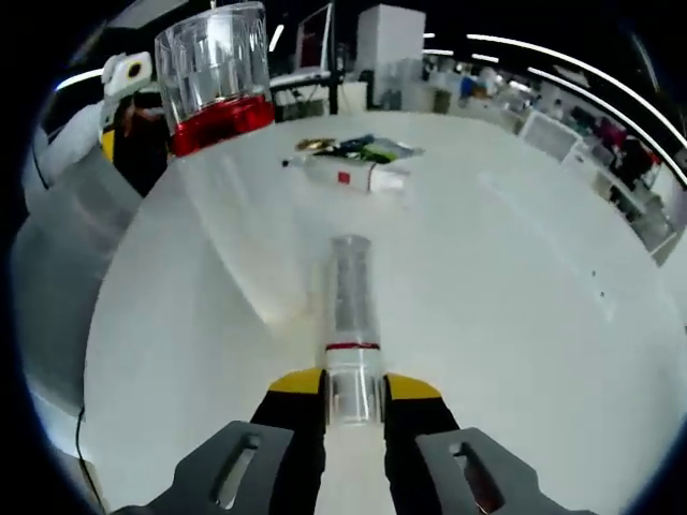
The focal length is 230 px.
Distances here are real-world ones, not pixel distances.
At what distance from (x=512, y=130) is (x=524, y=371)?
102.74 inches

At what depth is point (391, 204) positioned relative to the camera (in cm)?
22.9

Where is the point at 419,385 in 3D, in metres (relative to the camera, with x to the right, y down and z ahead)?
(0.027, 0.052, 0.089)

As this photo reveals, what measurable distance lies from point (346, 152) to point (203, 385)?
13.36 inches

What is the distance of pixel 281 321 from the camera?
0.466 feet

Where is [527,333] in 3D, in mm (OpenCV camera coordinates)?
(128, 49, 133)

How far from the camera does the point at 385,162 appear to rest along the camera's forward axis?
296 millimetres

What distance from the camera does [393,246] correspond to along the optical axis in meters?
0.188

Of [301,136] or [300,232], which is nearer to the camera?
[300,232]

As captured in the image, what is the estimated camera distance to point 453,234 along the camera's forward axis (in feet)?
0.660

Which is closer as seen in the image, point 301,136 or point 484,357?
point 484,357

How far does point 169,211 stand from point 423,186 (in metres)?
0.357

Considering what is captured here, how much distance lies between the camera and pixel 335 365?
0.343 feet

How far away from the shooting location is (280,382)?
0.085 metres

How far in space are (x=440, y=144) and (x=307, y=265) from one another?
0.378 meters

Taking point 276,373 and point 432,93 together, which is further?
point 432,93

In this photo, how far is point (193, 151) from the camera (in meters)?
0.049
